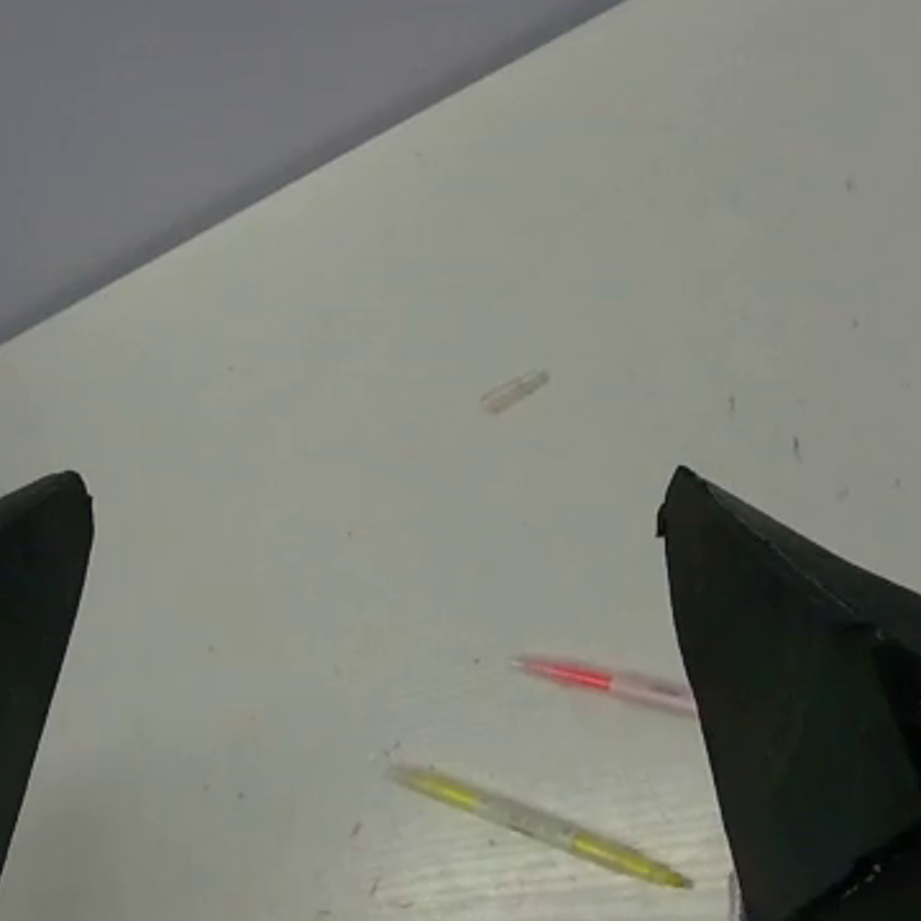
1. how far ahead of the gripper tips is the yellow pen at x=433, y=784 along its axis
About 6.5 cm along the axis.
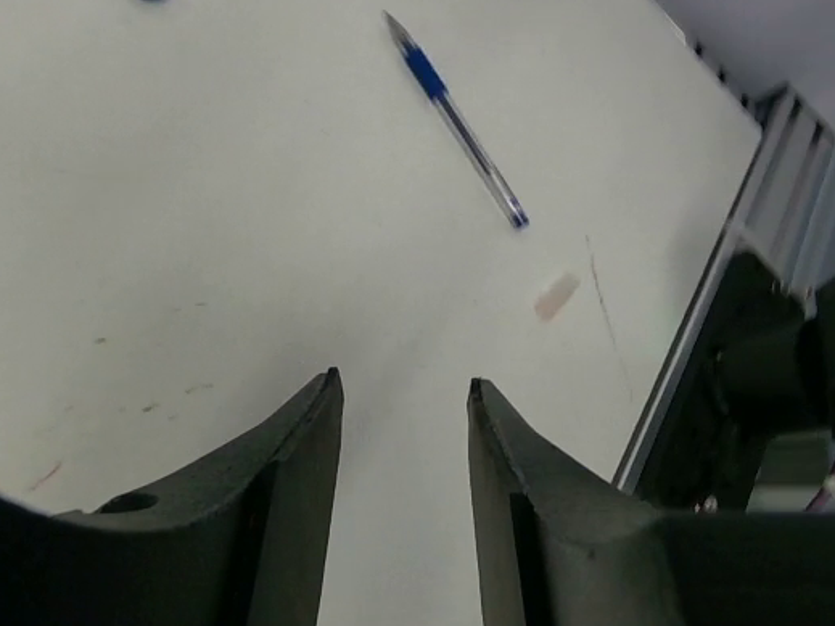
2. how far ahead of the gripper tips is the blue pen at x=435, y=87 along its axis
About 23.3 cm along the axis.
